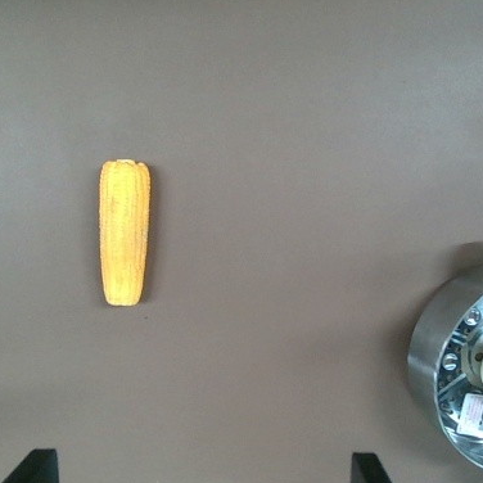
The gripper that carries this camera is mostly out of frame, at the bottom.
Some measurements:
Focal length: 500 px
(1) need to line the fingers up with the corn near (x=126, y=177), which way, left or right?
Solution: Left
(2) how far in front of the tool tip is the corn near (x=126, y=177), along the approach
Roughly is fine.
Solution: 350 mm
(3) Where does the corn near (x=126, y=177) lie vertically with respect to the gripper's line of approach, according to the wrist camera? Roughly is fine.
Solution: 126 mm up
